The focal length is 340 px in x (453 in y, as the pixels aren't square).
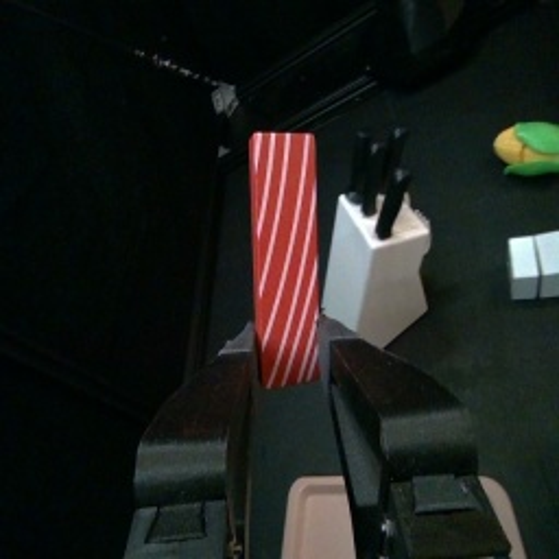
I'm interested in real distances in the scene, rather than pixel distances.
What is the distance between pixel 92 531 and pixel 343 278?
360mm

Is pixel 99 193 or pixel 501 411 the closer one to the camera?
pixel 501 411

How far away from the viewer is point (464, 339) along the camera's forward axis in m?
0.377

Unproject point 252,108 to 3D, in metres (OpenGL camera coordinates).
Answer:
(-0.066, 0.305, -0.796)

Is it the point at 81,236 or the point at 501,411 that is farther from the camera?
the point at 81,236

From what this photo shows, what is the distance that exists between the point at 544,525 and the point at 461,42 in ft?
1.666

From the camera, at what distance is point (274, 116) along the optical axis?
73.8 centimetres

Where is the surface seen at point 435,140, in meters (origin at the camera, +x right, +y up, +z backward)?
(0.230, 0.157, -0.504)

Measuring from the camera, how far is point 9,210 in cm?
36.8

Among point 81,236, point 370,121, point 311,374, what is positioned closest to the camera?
point 311,374

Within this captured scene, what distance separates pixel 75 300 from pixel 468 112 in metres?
0.572

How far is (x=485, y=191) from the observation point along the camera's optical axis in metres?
0.435

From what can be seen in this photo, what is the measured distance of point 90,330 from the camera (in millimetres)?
433

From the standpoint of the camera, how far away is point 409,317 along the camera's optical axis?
39.8cm

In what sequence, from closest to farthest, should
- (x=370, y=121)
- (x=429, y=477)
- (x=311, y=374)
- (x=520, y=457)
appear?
(x=429, y=477) < (x=311, y=374) < (x=520, y=457) < (x=370, y=121)

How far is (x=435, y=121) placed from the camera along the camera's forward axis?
51.8 cm

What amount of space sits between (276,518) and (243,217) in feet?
1.356

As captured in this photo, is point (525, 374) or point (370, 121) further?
point (370, 121)

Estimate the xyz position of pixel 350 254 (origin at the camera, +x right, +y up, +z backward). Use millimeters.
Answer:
(73, 22, -360)

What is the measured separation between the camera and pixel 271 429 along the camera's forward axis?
441 millimetres

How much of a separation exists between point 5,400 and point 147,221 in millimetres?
279

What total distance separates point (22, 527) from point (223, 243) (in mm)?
432

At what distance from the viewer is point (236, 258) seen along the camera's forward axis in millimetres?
628
